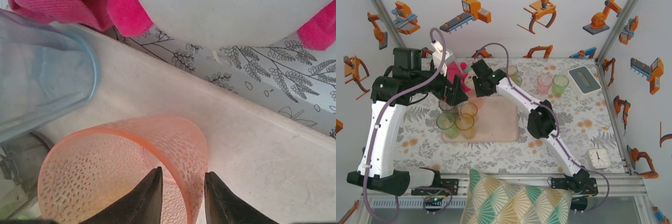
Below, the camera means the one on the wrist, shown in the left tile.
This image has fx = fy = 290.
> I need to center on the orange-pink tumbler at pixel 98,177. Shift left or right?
I'd say left.
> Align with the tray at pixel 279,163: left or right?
Right, no doubt.
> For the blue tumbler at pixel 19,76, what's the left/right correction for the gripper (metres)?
It's 0.08 metres to the left.
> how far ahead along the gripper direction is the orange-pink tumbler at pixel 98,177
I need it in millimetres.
10 millimetres forward.
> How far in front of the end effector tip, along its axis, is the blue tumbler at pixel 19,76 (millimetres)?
About 27 millimetres along the axis.
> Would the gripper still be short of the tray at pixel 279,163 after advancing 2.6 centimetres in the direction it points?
Yes
